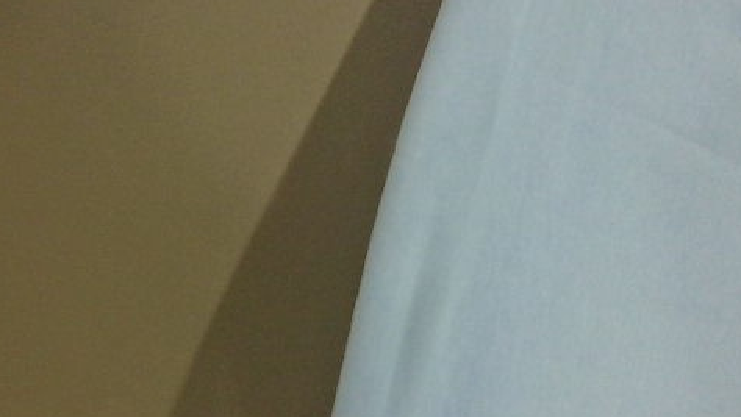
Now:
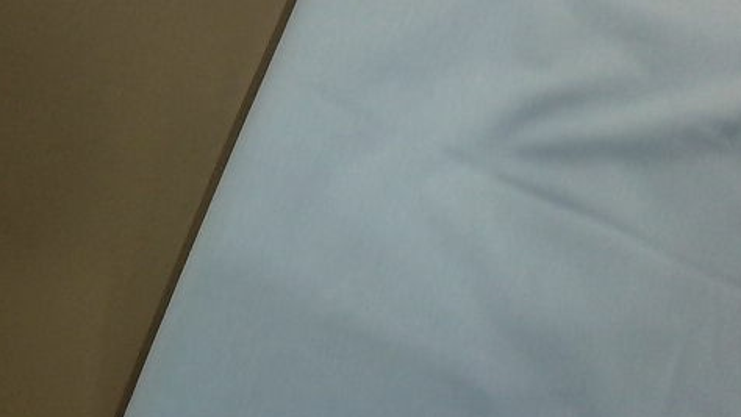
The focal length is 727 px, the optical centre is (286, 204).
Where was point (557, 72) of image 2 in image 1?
out of view
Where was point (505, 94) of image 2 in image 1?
out of view
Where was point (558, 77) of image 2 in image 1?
out of view
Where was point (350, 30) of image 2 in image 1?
out of view
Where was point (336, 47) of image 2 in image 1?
out of view
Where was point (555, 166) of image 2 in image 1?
out of view
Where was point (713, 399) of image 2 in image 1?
out of view
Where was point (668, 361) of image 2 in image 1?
out of view
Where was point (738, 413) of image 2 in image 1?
out of view
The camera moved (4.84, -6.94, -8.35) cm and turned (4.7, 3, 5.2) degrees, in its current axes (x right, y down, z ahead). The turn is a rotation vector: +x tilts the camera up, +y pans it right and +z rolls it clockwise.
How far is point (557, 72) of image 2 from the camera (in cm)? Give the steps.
Match in image 1: out of view, so can't triangulate
Depth by eye: about 32.6 cm
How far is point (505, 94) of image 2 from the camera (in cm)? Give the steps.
Match in image 1: out of view, so can't triangulate
Depth by eye: about 32.1 cm
